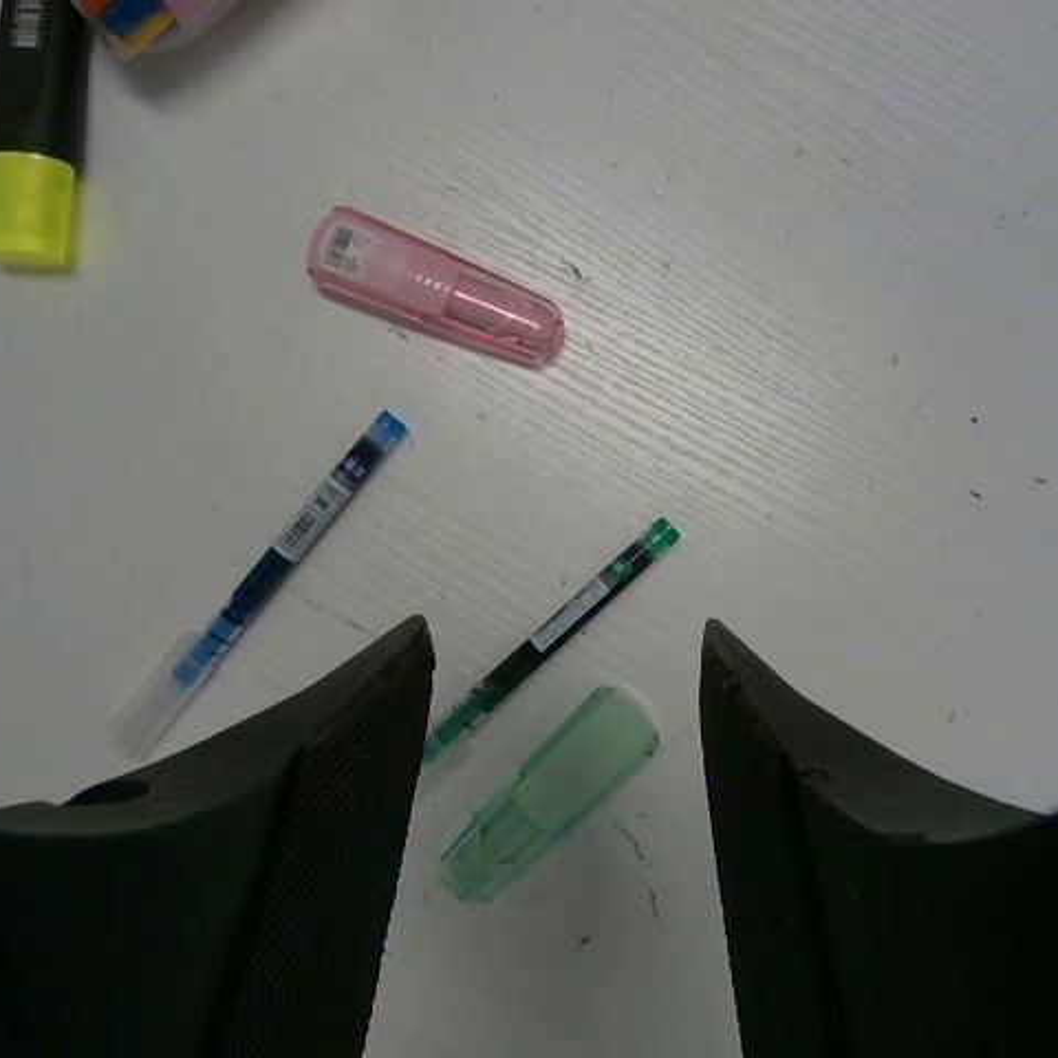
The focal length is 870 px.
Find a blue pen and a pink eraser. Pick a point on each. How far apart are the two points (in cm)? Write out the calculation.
Blue pen: at (195, 655), depth ~ 28.0 cm
Pink eraser: at (366, 263), depth ~ 27.6 cm
Gap in the image plane ~ 13.9 cm
Depth gap = 28.0 - 27.6 = 0.4 cm
Total distance = sqrt(gap in the image plane**2 + depth gap**2) = sqrt(13.9**2 + 0.4**2) = 13.9 cm
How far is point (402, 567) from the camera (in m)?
0.287
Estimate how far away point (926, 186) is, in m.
0.287
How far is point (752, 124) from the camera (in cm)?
28.8
